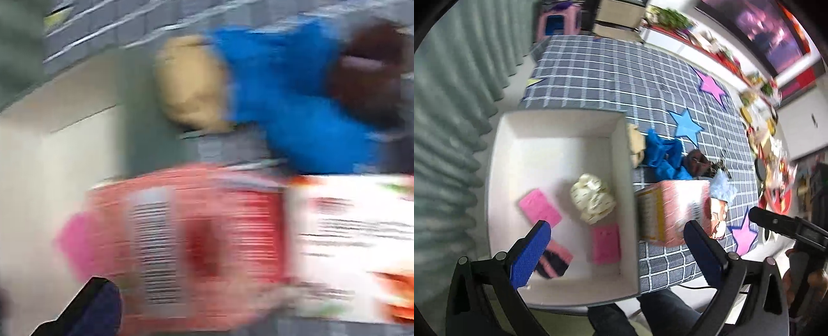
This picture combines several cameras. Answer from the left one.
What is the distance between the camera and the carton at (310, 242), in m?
approx. 0.231 m
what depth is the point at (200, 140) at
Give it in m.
approx. 0.352 m
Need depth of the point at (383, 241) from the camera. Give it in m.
approx. 0.207 m
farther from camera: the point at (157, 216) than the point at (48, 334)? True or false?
true
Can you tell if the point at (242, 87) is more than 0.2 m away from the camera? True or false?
true
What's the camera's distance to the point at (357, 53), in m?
approx. 0.230 m
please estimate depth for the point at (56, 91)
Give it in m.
approx. 0.357 m
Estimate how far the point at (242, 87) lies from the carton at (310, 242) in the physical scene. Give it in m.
approx. 0.126 m
